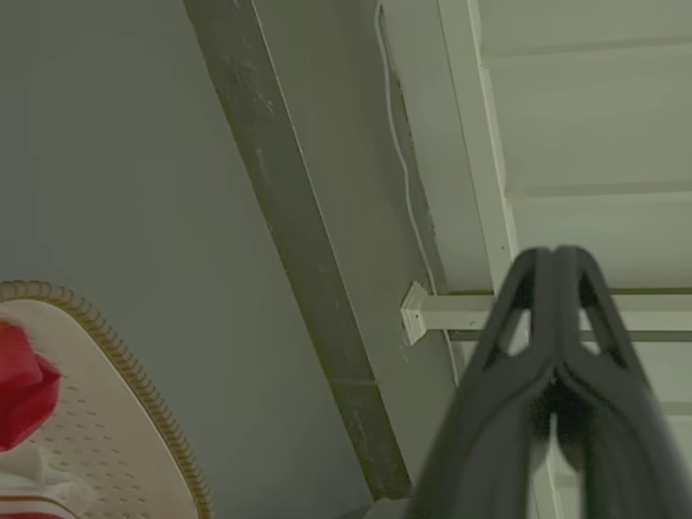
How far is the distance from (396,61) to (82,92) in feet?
1.77

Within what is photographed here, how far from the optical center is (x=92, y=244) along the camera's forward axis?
630 millimetres

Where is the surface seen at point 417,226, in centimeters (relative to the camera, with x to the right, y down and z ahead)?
(11.4, -5.5, 110.0)

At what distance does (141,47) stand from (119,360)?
337mm

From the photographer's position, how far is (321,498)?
0.95m

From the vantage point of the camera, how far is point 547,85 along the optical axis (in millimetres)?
975

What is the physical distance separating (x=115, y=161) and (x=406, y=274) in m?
0.50

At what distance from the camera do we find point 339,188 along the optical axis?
864mm

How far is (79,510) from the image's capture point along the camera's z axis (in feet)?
1.82

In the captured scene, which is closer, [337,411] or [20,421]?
[20,421]

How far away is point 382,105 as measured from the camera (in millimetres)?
985

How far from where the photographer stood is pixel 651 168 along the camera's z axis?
963 millimetres

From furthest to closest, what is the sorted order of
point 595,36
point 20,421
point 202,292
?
point 595,36
point 202,292
point 20,421

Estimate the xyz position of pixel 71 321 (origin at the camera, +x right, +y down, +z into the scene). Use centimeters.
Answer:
(-15.5, 3.5, 44.5)

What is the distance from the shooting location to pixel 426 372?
1.11 meters

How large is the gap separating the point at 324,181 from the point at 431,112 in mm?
322

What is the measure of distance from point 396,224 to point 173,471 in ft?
1.88

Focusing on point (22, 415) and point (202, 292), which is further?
point (202, 292)

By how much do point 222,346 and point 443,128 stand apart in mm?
509

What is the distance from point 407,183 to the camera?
39.82 inches

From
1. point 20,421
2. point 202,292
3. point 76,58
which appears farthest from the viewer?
point 202,292

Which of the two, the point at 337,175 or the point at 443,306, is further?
the point at 443,306

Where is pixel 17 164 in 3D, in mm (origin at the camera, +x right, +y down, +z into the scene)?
(-239, -73, 572)
